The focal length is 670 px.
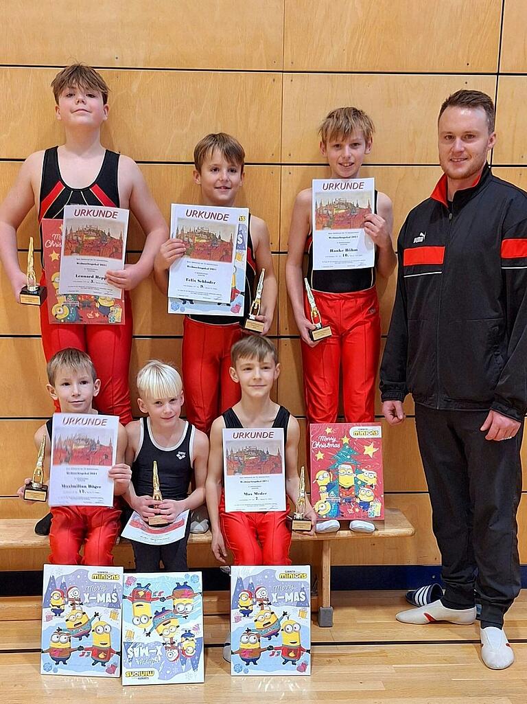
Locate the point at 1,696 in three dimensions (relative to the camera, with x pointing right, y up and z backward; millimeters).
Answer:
(-791, -1038, -2033)

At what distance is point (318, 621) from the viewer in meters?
2.50

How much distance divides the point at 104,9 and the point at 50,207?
748mm

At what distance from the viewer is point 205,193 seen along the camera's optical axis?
2459 mm

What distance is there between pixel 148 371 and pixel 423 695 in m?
1.36

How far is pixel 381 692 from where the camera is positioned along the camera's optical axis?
2088 millimetres

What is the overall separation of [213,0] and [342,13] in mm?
478

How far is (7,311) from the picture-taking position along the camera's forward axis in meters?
2.59

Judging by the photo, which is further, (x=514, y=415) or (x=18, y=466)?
(x=18, y=466)

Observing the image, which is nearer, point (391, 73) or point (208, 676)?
point (208, 676)

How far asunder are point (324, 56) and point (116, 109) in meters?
0.79

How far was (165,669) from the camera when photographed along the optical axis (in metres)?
2.10

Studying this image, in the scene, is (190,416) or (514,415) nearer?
(514,415)

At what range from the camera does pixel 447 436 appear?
2291 mm

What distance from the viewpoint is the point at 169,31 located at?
245 centimetres

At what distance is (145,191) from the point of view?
8.03 feet

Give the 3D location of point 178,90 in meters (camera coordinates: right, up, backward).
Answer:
(-0.32, 0.97, -2.49)

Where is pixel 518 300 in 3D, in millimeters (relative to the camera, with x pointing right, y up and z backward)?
(788, 159, -2080)

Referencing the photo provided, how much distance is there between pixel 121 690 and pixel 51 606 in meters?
0.34

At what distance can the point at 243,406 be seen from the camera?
2.40 m

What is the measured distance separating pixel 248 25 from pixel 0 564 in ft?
7.45
